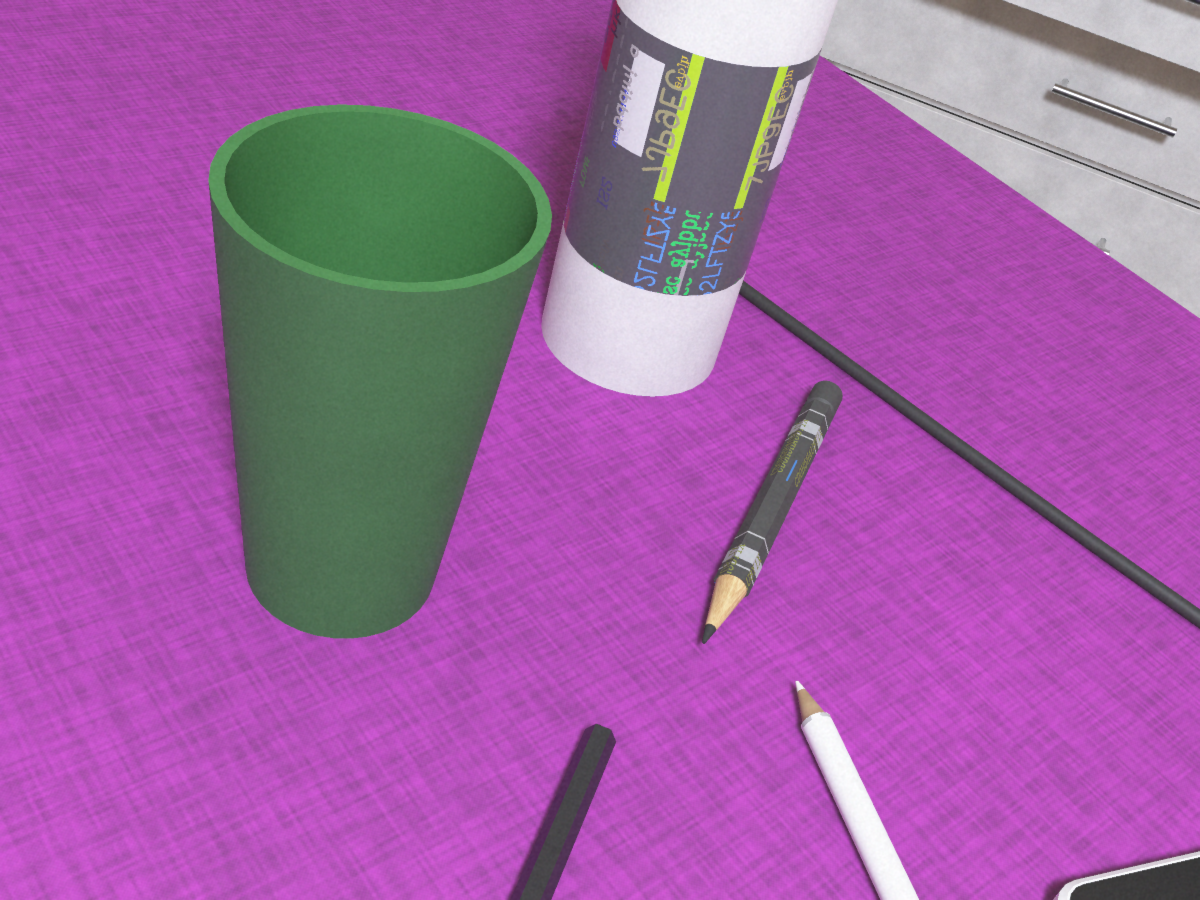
Q: Please tell me the depth of the cup at 363,356 as seen from the camera.
Options: 0.538 metres | 0.257 metres
A: 0.257 metres
Q: what depth is the pencil at 772,504 at
Options: 0.382 metres | 0.045 metres | 0.188 metres | 0.092 metres
A: 0.382 metres
Q: The spot at pixel 262,431: less than 0.14 metres from camera?
Options: No | Yes
A: No
Q: Tell me how far into the scene the spot at pixel 470,742 sits, measured from the camera.
Options: 0.312 metres | 0.177 metres | 0.551 metres
A: 0.312 metres
Q: How far does the spot at pixel 739,118 sit from the spot at pixel 262,431?
Options: 0.159 metres | 0.088 metres | 0.027 metres | 0.049 metres
A: 0.159 metres
Q: Estimate depth: the spot at pixel 662,504.
Options: 0.387 metres | 0.901 metres | 0.590 metres
A: 0.387 metres
Q: How far away does the spot at pixel 739,118 sit from the point where this was shot?
Options: 0.359 metres | 0.236 metres
A: 0.359 metres
